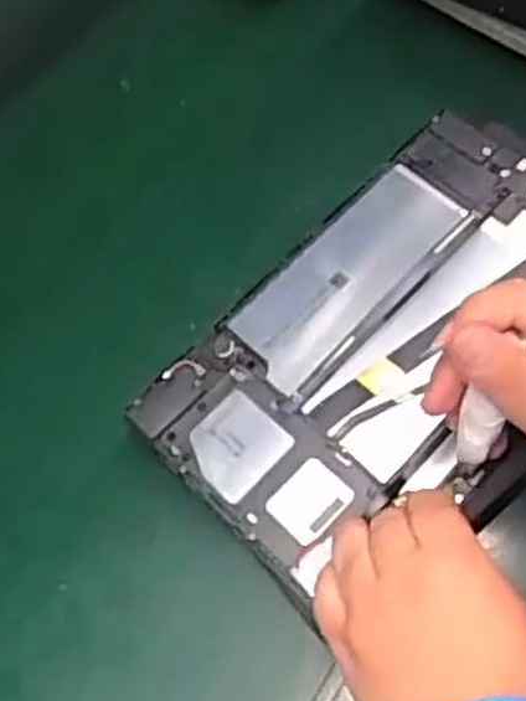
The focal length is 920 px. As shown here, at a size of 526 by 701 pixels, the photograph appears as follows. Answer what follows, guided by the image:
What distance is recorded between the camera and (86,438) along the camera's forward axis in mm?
499

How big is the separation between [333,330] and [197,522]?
0.11 meters

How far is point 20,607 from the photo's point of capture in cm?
45.9

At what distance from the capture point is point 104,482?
479mm

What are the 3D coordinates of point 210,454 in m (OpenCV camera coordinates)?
(-0.024, 0.049, 0.443)

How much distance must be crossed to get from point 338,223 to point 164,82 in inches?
7.01

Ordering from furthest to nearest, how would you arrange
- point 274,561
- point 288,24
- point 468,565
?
point 288,24
point 274,561
point 468,565

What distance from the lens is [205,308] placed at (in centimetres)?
51.1

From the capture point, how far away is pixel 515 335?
1.156 feet

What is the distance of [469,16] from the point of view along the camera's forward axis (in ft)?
1.72

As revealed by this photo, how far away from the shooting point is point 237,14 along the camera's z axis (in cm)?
58.7

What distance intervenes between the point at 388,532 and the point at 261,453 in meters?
0.09

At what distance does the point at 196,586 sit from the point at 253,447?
0.07 metres

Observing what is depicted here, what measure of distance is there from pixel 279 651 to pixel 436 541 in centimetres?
10.4

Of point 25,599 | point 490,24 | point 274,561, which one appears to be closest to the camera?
point 274,561

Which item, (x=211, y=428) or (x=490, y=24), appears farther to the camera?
(x=490, y=24)

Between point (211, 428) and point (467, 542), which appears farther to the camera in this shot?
point (211, 428)

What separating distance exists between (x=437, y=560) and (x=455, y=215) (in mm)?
189

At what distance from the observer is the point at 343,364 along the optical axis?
0.45m

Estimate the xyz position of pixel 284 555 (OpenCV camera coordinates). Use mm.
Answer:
(10, 90, 417)

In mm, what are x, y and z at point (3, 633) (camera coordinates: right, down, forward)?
(-122, 132, 457)

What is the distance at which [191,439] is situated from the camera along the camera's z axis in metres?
0.45
